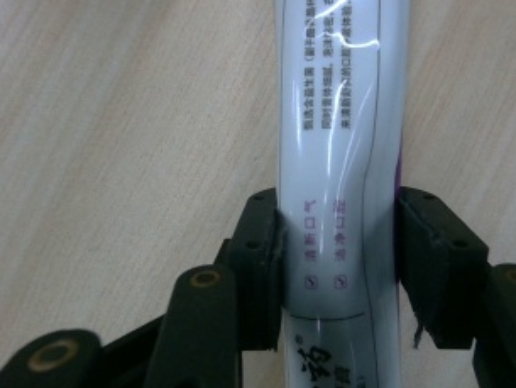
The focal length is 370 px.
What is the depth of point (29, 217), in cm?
10.9
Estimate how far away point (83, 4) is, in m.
0.108
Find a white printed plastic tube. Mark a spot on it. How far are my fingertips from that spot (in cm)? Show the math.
Where the fingertips would meet: pixel (342, 216), depth ≈ 11.4 cm
White printed plastic tube: pixel (342, 26), depth ≈ 7.3 cm
Forward = object depth - fingertip depth = 7.3 - 11.4 = -4.1 cm
Right of the fingertips ≈ -0.3 cm
Down from the fingertips ≈ -4.1 cm
Straight-line distance = √(forward² + right² + down²) = √((-4.1)² + (-0.3)² + (-4.1)²) = 5.8 cm
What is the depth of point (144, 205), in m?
0.110
